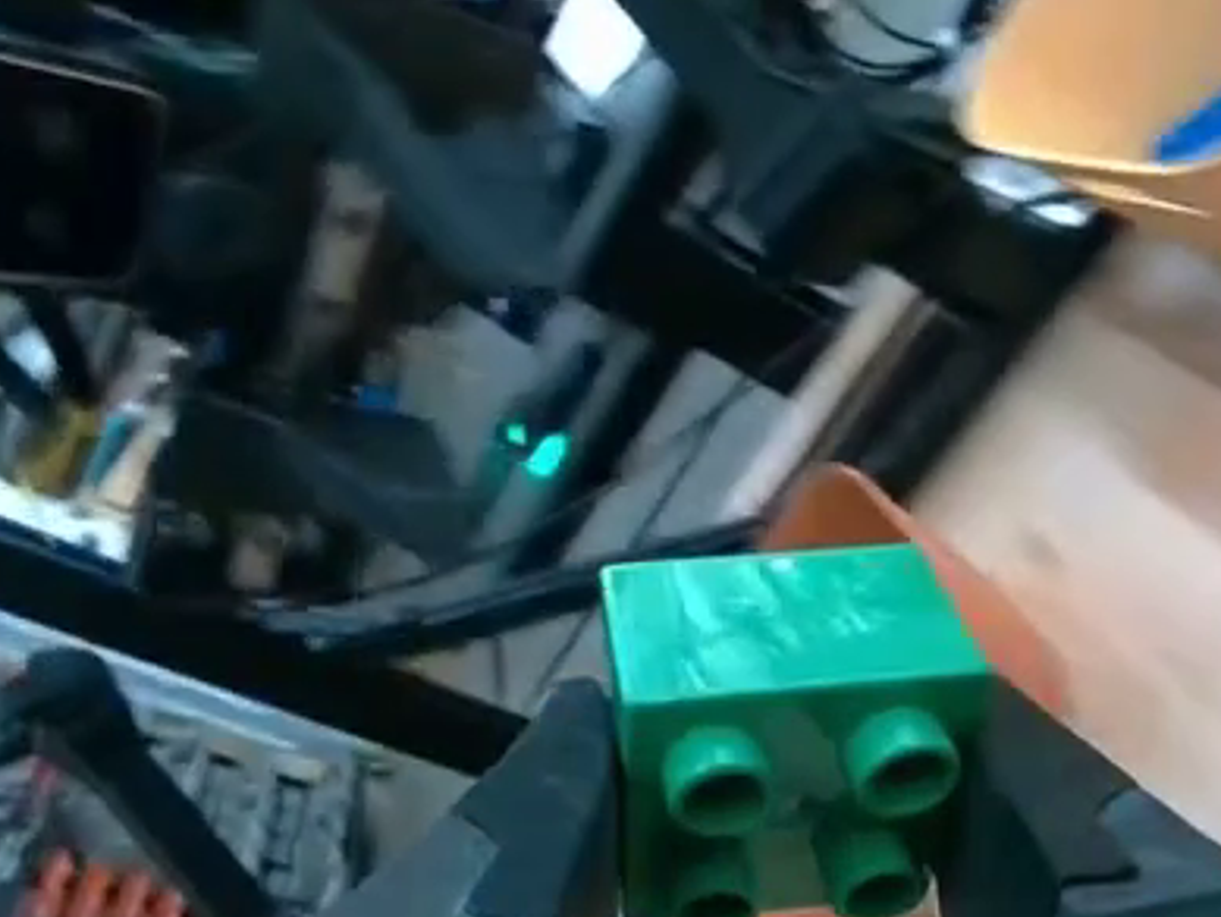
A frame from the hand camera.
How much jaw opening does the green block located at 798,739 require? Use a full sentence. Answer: Width-wise, the green block located at 798,739 comes in at 31mm.
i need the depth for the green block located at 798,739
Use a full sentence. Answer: The green block located at 798,739 sits 88mm from the camera.
